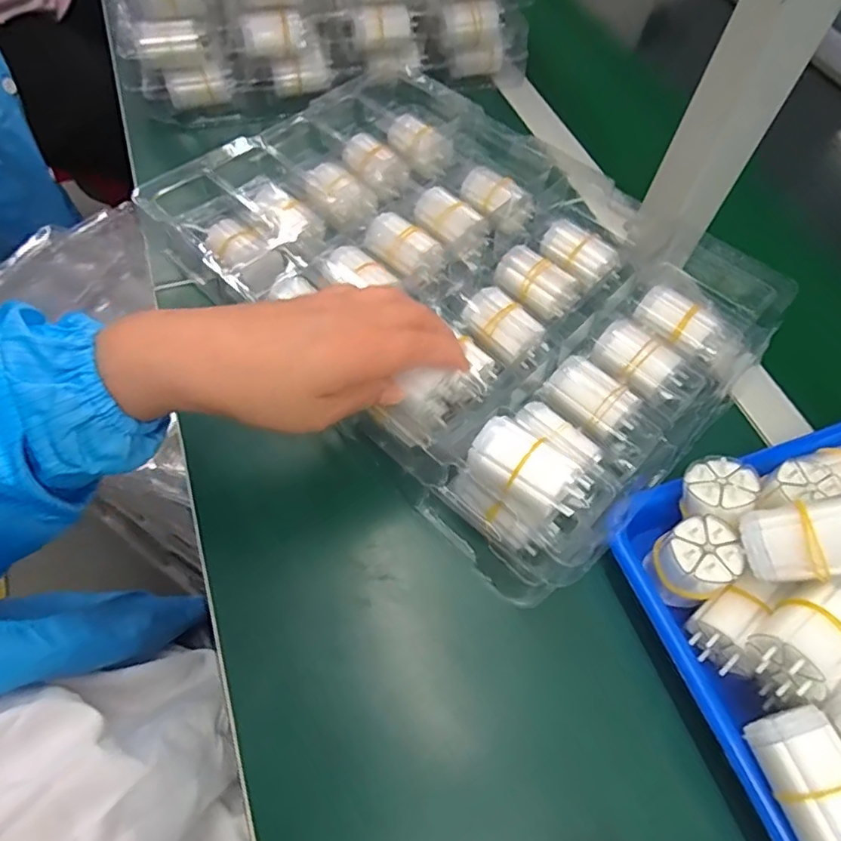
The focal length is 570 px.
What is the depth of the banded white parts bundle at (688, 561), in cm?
32.9
